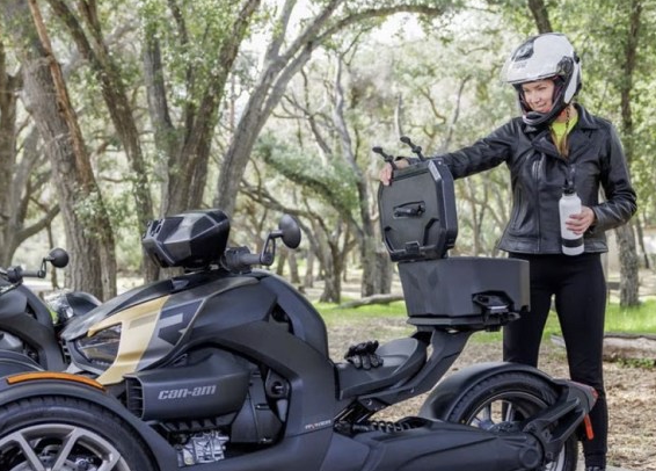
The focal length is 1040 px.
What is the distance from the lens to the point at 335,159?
30248 millimetres

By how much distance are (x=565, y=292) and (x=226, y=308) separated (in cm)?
180

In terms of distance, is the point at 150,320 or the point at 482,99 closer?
the point at 150,320

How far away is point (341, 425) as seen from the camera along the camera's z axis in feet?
14.2

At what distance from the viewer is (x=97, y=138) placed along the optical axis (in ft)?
99.1

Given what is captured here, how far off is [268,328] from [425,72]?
30.9 metres

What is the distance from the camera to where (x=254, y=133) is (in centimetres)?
1649

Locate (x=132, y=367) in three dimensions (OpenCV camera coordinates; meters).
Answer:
(-0.74, 0.50, 3.90)

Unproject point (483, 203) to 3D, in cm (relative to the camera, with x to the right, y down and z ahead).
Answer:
(691, -141, 4665)

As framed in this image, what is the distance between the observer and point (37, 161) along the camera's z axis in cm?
2966

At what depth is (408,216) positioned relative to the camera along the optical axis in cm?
466

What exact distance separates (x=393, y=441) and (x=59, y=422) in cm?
149

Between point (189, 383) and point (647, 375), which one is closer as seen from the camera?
point (189, 383)

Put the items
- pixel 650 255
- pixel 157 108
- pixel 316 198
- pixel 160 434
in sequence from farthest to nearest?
pixel 650 255 > pixel 316 198 > pixel 157 108 > pixel 160 434

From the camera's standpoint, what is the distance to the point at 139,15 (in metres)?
14.0

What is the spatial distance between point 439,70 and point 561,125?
97.2 ft

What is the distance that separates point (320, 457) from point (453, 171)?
1546mm

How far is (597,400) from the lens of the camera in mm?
4998

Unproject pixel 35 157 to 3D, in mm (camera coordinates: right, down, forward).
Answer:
(-7609, -2039, 26634)

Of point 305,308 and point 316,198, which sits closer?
point 305,308

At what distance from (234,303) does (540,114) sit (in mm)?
1824

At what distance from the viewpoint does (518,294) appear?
4661 millimetres

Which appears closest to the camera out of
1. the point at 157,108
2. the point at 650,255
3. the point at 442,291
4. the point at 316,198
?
the point at 442,291
